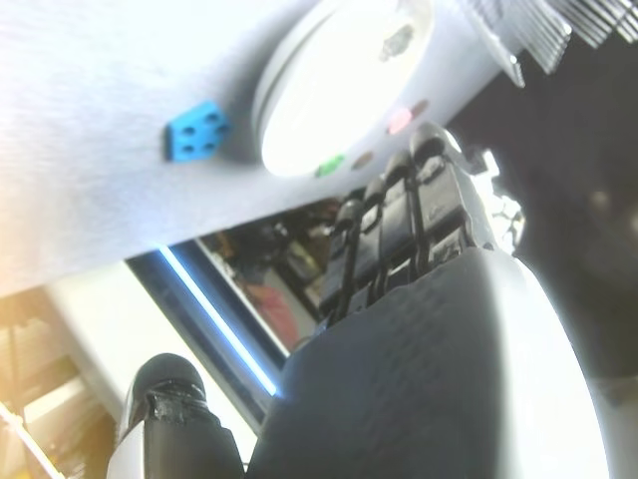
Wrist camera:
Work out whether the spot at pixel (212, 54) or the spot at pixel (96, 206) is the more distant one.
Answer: The spot at pixel (96, 206).
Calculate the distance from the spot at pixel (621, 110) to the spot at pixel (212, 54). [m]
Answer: 0.805 m.
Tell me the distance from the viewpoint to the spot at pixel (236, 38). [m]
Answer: 0.193 m.
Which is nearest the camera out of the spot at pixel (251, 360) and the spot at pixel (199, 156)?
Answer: The spot at pixel (199, 156).
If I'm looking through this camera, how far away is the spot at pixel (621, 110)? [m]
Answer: 0.648 m.
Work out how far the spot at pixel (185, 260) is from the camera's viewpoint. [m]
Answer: 0.748 m.
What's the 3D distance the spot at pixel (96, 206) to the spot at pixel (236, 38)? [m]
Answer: 0.149 m.
